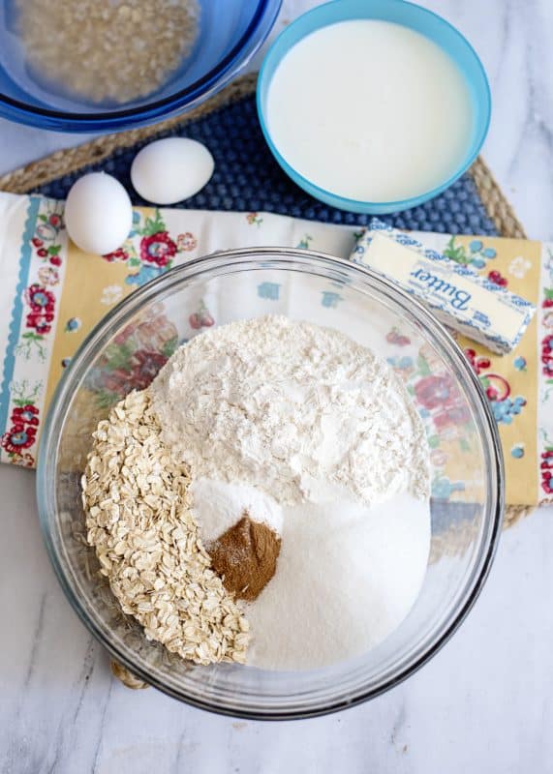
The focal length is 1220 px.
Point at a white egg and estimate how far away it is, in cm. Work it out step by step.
Position in the image: (171, 169)
Endpoints: (132, 182), (212, 158)
Size in the image = √((212 − 132)² + (182 − 158)²) = 84 px
Actual size ≈ 5.3 cm
Depth = focal length × actual size ÷ size in the image = 1220 × 5.3 ÷ 84 = 77.0 cm
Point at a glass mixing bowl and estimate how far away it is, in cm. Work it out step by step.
Position in the image: (323, 306)
Endpoints: (126, 302), (444, 642)
Size in the image = √((444 − 126)² + (642 − 302)²) = 466 px
Actual size ≈ 28.1 cm
Depth = focal length × actual size ÷ size in the image = 1220 × 28.1 ÷ 466 = 73.6 cm
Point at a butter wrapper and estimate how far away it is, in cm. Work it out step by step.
Position in the image: (445, 287)
Endpoints: (360, 237), (521, 334)
Size in the image = √((521 − 360)² + (334 − 237)²) = 188 px
Actual size ≈ 11.8 cm
Depth = focal length × actual size ÷ size in the image = 1220 × 11.8 ÷ 188 = 76.6 cm
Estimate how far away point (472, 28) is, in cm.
82.5
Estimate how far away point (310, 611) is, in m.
0.693
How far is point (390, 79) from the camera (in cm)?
79.7
